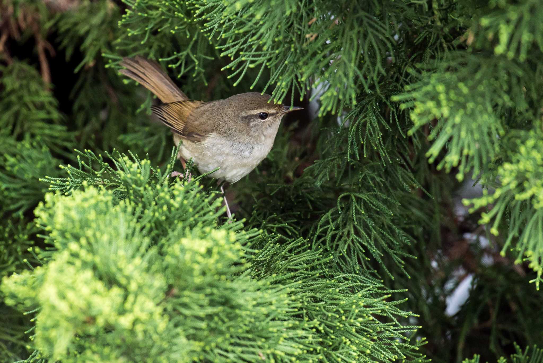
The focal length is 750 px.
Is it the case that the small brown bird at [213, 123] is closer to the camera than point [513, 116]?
no
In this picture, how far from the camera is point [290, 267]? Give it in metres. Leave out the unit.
0.327
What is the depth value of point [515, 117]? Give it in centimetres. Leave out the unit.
30.0
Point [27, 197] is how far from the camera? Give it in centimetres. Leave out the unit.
40.6
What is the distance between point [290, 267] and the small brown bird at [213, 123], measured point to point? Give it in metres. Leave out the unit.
0.144
